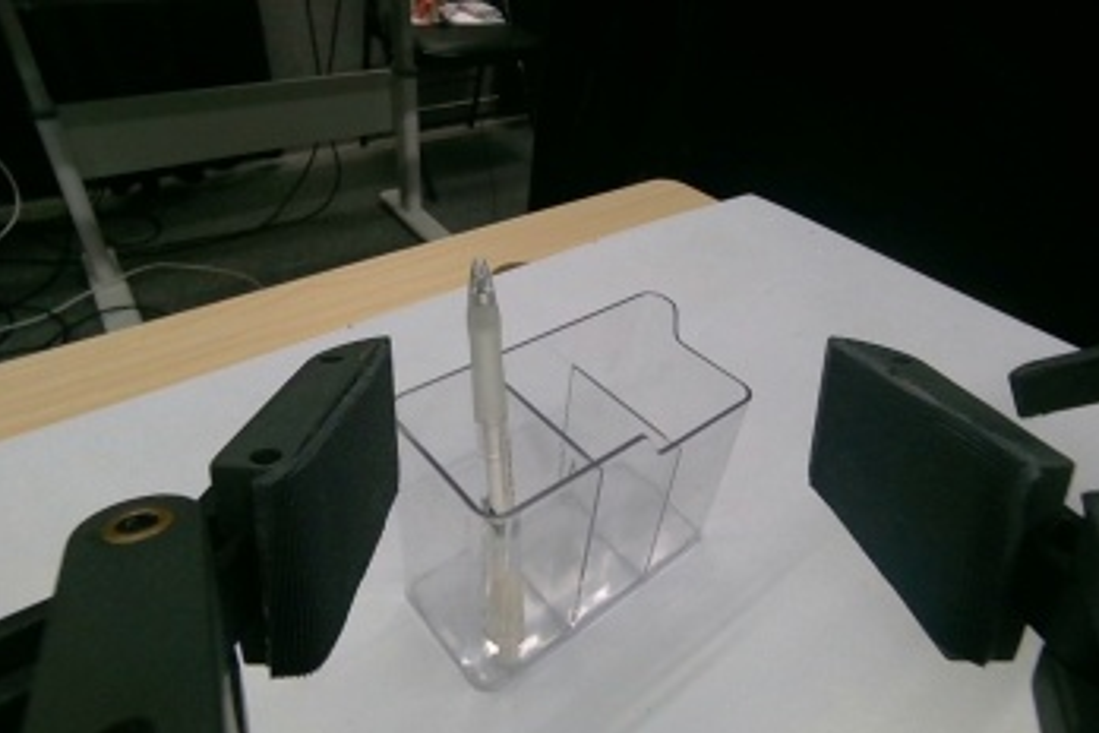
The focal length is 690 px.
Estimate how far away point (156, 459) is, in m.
0.33
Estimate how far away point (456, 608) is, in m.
0.24
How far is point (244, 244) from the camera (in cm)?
172.0
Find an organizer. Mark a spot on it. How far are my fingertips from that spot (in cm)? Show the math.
Where the fingertips would meet: pixel (623, 391), depth ≈ 11.2 cm
Organizer: pixel (623, 409), depth ≈ 26.6 cm
Forward = object depth − fingertip depth = 26.6 − 11.2 = 15.4 cm
Right of the fingertips ≈ 1.4 cm
Down from the fingertips ≈ 0.9 cm
Total distance = √(forward² + right² + down²) = √(15.4² + 1.4² + 0.9²) = 15.5 cm
